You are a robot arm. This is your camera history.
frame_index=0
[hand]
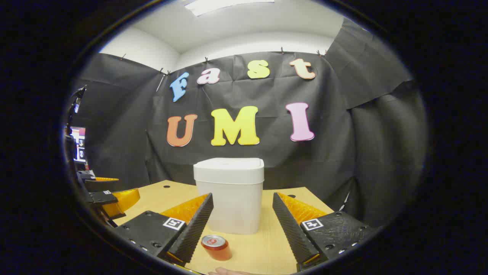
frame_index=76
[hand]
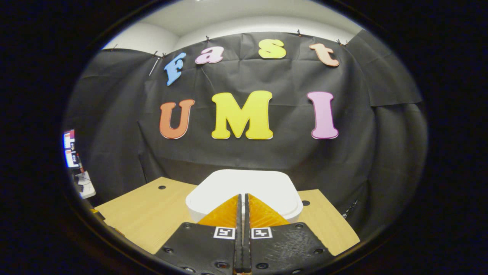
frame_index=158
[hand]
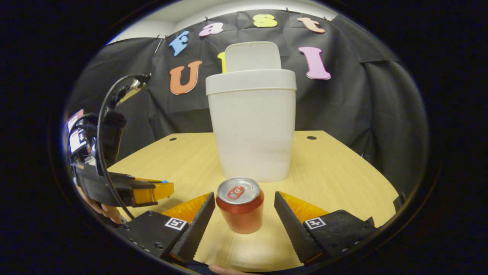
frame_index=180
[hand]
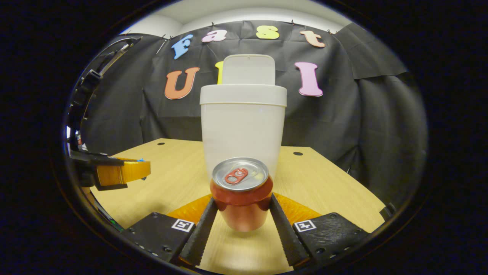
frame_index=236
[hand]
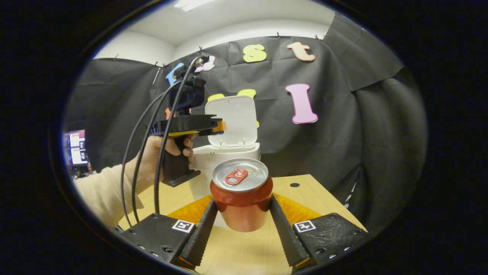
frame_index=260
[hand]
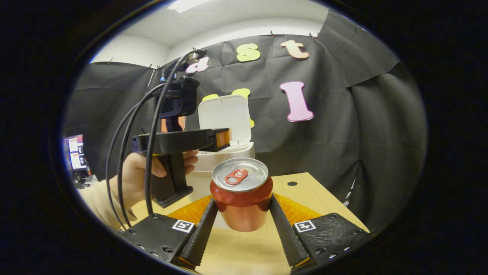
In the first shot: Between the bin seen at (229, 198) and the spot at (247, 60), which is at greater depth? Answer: the spot at (247, 60)
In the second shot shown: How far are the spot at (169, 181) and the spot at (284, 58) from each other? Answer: about 1.261 meters
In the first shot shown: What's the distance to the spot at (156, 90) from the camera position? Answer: about 0.987 meters
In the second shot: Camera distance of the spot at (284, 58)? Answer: about 0.579 meters
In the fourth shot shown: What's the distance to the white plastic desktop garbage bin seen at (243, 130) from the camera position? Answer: about 0.255 meters
